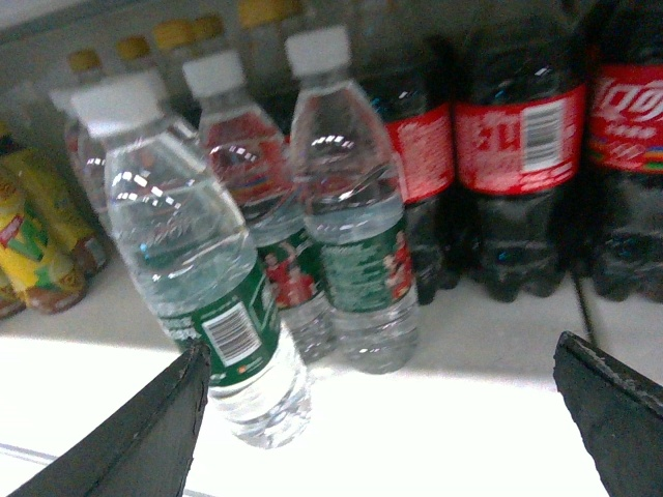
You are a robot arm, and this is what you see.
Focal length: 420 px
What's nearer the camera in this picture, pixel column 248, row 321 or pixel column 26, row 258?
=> pixel column 248, row 321
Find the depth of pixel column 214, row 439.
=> approximately 11.3 in
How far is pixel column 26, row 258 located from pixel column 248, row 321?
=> approximately 14.4 in
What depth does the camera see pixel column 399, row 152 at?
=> approximately 11.1 in
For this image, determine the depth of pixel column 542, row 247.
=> approximately 11.9 in
